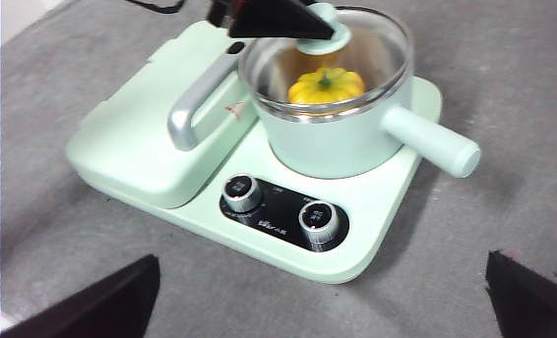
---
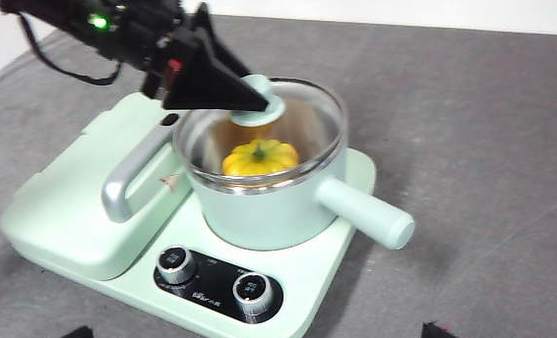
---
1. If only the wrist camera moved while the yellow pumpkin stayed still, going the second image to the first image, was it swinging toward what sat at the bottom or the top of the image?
The bottom.
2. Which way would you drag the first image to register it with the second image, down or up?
Down.
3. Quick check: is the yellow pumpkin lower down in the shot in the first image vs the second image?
No.
